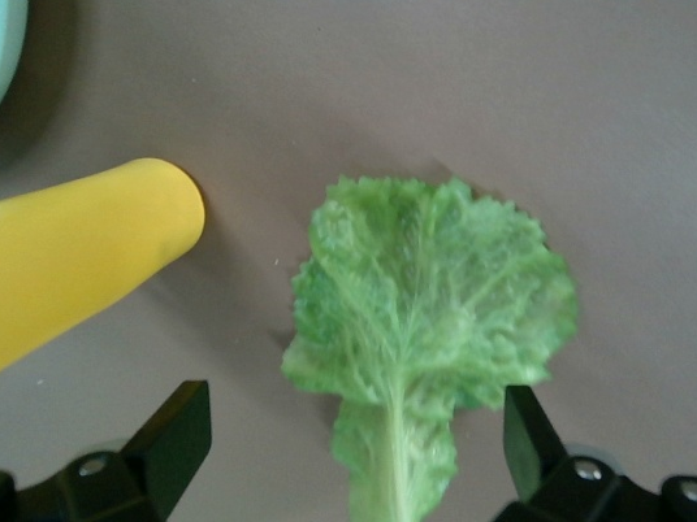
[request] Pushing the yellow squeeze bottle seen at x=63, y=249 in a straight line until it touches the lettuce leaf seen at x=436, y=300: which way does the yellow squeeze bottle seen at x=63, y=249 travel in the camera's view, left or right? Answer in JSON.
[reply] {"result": "right"}
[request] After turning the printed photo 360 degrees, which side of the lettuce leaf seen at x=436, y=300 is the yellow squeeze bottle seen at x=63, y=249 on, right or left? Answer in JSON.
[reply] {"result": "left"}
